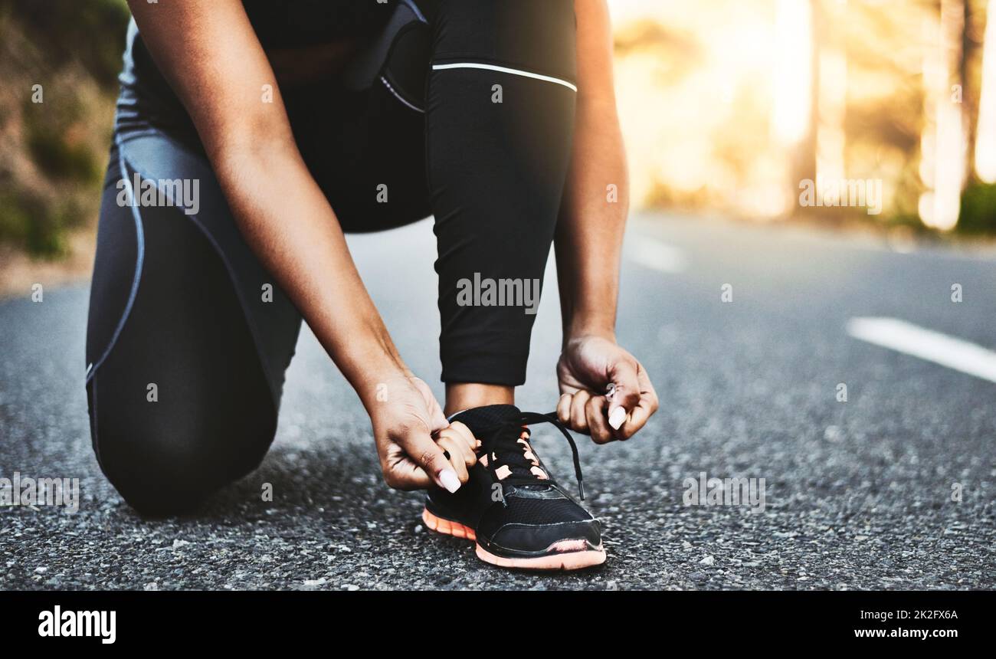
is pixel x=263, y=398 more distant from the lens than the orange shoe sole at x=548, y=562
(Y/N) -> Y.
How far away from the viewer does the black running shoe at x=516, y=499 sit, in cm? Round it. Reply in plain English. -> Relative to the camera, the black running shoe at x=516, y=499 sits at a depth of 131 cm.
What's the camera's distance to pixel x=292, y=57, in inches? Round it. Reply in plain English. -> From where the picture was taken, pixel x=292, y=57 is about 58 in away.
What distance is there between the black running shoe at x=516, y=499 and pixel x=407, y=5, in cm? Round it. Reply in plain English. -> A straight line from the black running shoe at x=516, y=499 to pixel x=407, y=5 would be 49 cm long.
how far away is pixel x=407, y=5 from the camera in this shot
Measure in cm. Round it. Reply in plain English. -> The distance between the lens and pixel x=407, y=5 is 144 cm.
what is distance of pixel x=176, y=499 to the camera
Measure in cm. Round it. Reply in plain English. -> In this image, the depth of pixel x=176, y=499 is roughly 144 cm.
